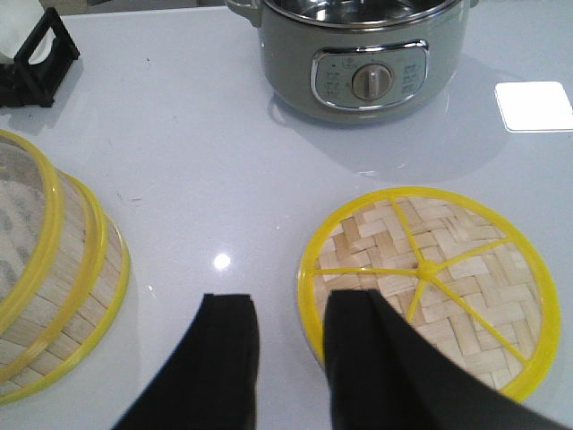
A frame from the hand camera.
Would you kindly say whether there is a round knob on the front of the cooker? Yes, there is.
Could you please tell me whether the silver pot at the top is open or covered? The pot is open, with no lid on it.
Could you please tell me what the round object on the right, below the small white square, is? It is a round woven piece with a yellow rim and yellow spokes.
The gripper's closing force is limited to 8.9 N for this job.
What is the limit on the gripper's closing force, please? 8.9 N
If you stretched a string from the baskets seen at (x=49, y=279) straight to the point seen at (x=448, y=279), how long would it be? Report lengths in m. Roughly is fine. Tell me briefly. 0.31 m
